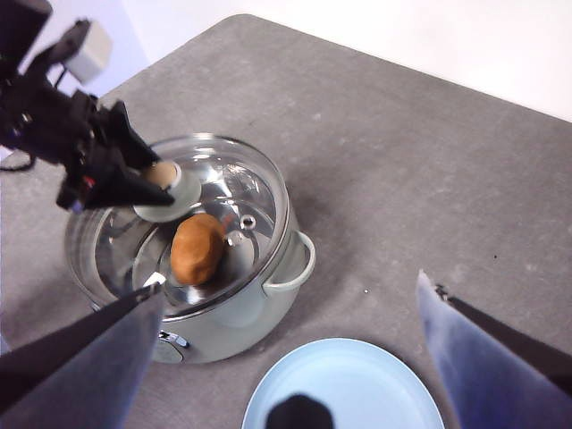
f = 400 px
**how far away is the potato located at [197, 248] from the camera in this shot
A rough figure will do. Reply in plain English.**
From the viewpoint of this photo, the potato located at [197, 248] is 46 cm away.

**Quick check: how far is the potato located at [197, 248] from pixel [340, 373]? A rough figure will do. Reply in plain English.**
As the crow flies, the potato located at [197, 248] to pixel [340, 373] is 21 cm.

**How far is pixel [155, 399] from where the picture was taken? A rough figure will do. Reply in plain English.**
The camera is separated from pixel [155, 399] by 46 cm.

